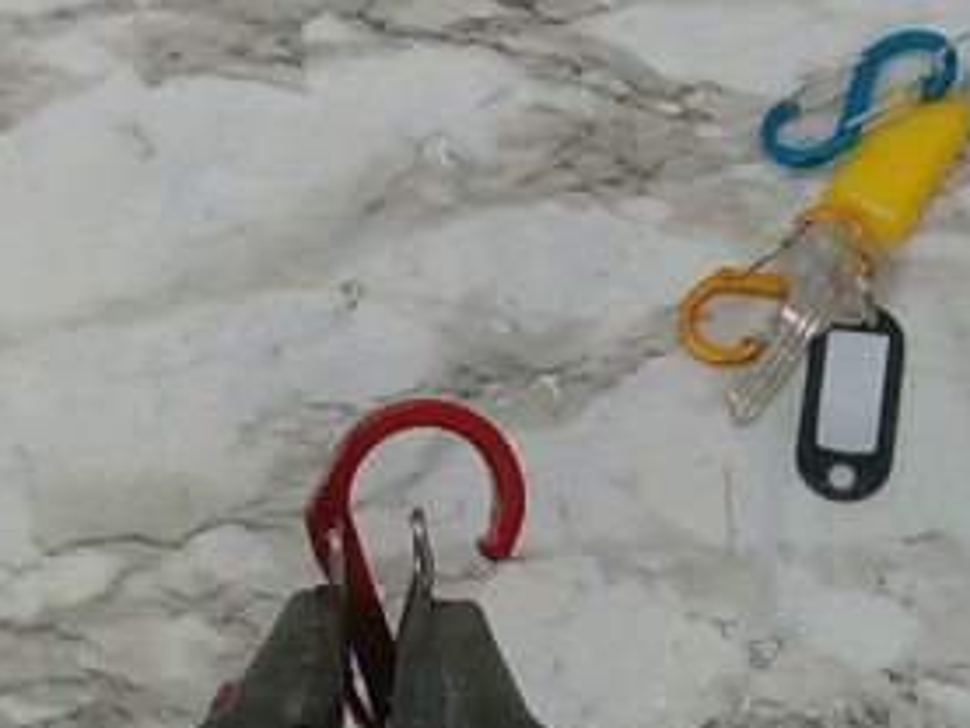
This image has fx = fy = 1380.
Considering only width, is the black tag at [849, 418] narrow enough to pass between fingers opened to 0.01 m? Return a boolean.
false
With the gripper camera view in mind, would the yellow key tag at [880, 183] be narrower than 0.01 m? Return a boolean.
false
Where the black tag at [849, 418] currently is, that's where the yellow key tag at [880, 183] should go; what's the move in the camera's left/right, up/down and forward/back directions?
0.010 m left, 0.057 m down, 0.008 m back
